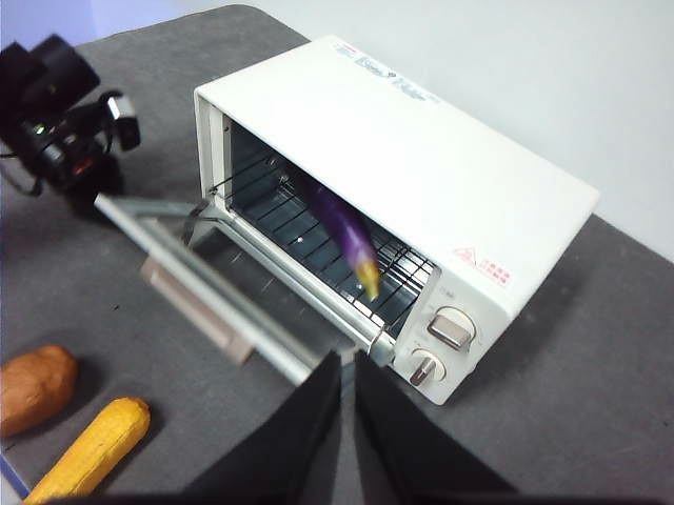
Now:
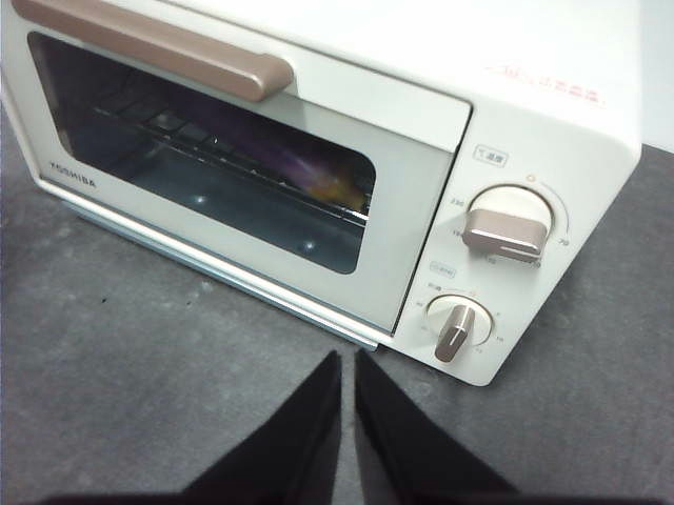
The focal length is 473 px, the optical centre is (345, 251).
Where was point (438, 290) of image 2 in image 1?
[418, 345]
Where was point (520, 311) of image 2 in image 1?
[459, 370]
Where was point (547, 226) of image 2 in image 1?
[471, 334]
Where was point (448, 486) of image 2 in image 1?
on the gripper
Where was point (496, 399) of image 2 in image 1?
[451, 414]
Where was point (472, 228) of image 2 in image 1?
[432, 325]
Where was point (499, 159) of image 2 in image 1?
[451, 296]
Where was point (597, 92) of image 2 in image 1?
[510, 274]
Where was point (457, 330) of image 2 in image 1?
[421, 371]
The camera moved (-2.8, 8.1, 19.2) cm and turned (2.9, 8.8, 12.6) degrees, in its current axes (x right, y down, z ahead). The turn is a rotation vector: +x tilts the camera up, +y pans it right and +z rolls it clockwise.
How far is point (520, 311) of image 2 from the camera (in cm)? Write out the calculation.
Same point in image 1: (459, 370)
Lens distortion: small
Without the rotation = (459, 370) rotated by (-2.9, -8.8, -12.6) degrees = (411, 372)
Disparity in x = 411 − 520 = -109 px
Pixels from centre = 411 − 345 = 66 px
Depth = (focal length × move right − pixels from centre × move ahead) / disparity = (473 × (-2.8) − 66 × 19.2) / (-109) = (-1324.4 − 1267.2) / (-109) = -2591.6 / (-109) = 23.8 cm
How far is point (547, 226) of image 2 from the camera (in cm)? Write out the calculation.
Same point in image 1: (471, 334)
Lens distortion: small
Without the rotation = (471, 334) rotated by (-2.9, -8.8, -12.6) degrees = (414, 335)
Disparity in x = 414 − 547 = -133 px
Pixels from centre = 414 − 345 = 69 px
Depth = (focal length × move right − pixels from centre × move ahead) / disparity = (473 × (-2.8) − 69 × 19.2) / (-133) = (-1324.4 − 1324.8) / (-133) = -2649.2 / (-133) = 19.9 cm
